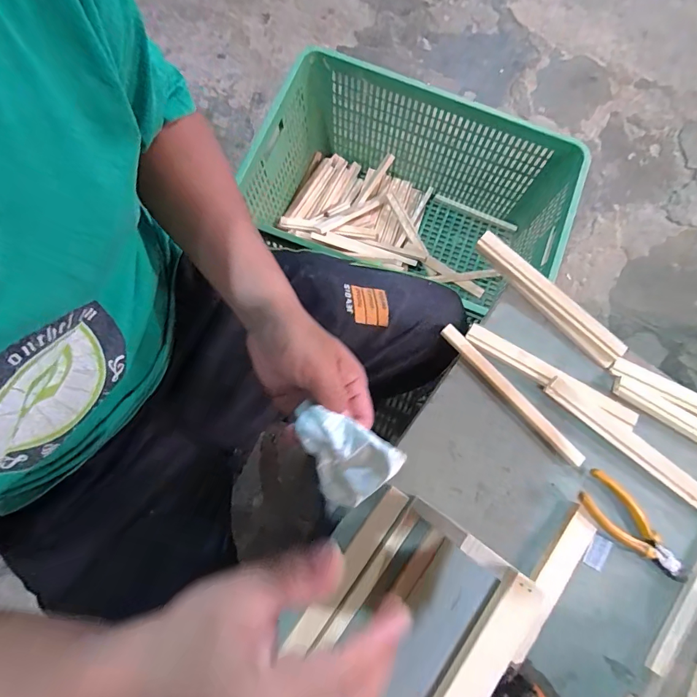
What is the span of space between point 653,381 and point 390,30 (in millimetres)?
1274

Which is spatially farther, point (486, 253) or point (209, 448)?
point (486, 253)

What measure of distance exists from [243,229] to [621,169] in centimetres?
123.6

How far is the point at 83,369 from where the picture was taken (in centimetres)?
34.2

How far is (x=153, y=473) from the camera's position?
441mm

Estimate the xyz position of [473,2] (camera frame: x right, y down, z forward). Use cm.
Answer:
(40.2, -110.1, 129.2)

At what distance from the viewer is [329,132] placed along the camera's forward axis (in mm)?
1015

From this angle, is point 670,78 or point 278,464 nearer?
point 278,464

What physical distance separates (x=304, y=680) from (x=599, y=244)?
1221 mm

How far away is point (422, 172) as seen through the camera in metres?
1.012

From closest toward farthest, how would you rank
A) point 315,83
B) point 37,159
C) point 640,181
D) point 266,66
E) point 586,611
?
point 37,159
point 586,611
point 315,83
point 640,181
point 266,66

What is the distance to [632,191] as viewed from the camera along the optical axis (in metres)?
1.106

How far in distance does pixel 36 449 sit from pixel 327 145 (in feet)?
3.162

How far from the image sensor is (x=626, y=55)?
117.7cm

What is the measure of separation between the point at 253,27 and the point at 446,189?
815 mm

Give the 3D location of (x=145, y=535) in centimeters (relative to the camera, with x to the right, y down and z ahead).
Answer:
(-22.2, 20.7, 43.4)

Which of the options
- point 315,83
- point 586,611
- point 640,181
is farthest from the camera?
point 640,181

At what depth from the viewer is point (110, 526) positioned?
421mm

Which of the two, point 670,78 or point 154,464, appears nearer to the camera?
point 154,464

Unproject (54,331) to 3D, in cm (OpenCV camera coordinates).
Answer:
(-19.2, -1.0, 26.5)

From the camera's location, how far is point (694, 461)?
1.546 feet

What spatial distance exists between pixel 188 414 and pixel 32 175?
11.17 inches

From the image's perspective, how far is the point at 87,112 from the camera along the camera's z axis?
24.1cm
